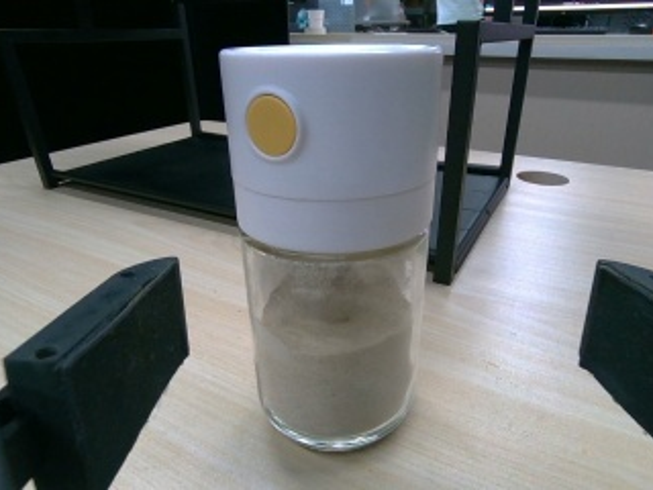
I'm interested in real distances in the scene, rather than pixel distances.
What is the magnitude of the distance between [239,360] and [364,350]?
0.296 ft

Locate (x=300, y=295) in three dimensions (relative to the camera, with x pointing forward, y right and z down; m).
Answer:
(0.120, -0.007, 0.014)

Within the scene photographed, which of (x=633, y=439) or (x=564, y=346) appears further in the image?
(x=564, y=346)

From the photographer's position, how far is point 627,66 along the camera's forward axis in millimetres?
1232

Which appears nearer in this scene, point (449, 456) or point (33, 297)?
point (449, 456)

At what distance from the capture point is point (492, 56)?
139.5 centimetres

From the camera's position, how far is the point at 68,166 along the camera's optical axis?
1.625 ft

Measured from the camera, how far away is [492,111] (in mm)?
1466

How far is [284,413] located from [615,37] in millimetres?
1601

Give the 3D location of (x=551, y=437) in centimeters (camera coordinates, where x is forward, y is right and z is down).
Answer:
(15.8, 8.2, 7.0)

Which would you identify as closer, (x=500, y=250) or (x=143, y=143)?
(x=500, y=250)

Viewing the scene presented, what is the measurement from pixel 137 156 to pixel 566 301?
44.2 cm

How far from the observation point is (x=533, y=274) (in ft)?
0.874

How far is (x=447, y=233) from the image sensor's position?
9.60 inches

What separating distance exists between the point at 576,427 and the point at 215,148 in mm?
457

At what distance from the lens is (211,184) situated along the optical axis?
0.399m

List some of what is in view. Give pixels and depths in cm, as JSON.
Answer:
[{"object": "white-capped spice jar", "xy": [333, 246], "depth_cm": 11.1}]

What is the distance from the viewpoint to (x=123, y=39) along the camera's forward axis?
436 millimetres
